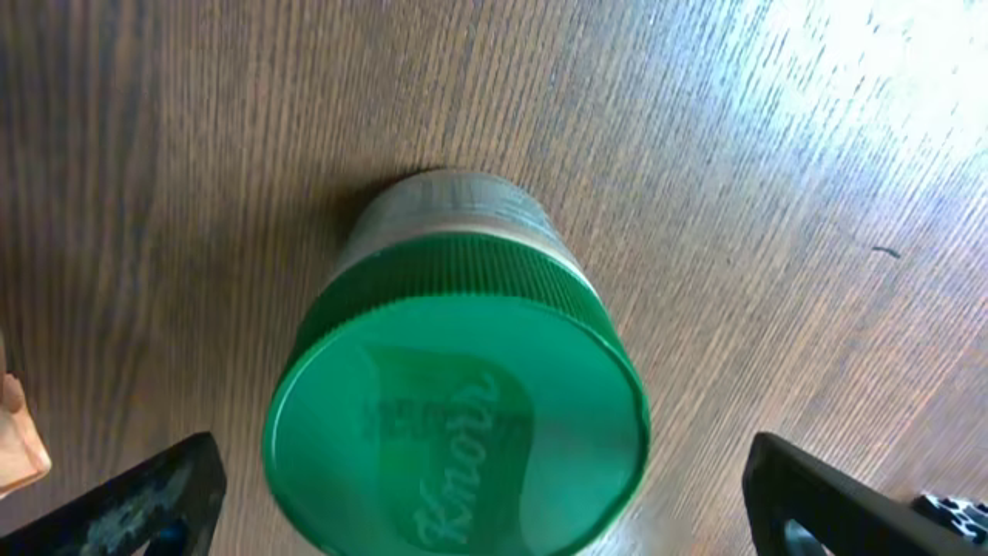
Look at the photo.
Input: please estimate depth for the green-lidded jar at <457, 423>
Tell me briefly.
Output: Looks like 8.2 cm.
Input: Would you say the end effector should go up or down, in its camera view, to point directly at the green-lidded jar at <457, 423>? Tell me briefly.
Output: That's a move up.
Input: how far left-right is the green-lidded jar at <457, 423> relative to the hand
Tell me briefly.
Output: Something like 0.5 cm to the left.
